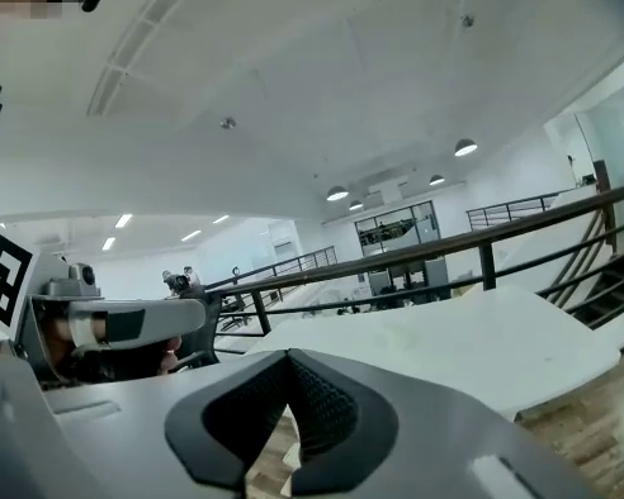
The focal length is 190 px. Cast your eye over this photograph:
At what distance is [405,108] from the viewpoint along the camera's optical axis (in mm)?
3741

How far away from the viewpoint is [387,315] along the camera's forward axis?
2.795 feet

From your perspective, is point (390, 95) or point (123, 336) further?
point (390, 95)

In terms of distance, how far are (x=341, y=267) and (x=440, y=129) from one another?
6.221 meters

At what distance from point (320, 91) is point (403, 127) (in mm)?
2787

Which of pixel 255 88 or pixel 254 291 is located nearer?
pixel 254 291

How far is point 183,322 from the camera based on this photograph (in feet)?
0.397

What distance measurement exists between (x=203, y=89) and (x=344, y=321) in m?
3.287

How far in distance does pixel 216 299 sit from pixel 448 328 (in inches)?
60.81

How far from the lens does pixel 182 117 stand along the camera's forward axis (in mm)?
2167

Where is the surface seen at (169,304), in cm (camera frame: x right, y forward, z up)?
(-10.6, 11.6, -4.1)

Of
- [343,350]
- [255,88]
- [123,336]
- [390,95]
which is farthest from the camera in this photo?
[390,95]

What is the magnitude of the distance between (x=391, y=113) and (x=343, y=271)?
4698 millimetres

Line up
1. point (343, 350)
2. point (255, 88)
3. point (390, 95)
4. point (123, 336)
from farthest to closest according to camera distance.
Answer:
point (390, 95) > point (255, 88) > point (343, 350) > point (123, 336)

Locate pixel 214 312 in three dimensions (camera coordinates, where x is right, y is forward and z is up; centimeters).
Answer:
(-77.2, 135.9, -50.4)

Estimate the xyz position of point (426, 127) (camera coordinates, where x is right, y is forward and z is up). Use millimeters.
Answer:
(3277, 4520, 3427)

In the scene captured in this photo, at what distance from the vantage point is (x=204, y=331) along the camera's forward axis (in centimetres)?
126.5

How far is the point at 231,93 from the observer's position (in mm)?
2260

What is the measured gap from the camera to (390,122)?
4204mm

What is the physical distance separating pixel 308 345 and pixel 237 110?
348.7 centimetres

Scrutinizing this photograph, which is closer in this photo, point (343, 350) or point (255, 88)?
point (343, 350)

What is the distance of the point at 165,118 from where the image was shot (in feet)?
6.606

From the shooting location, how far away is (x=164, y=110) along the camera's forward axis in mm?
1914
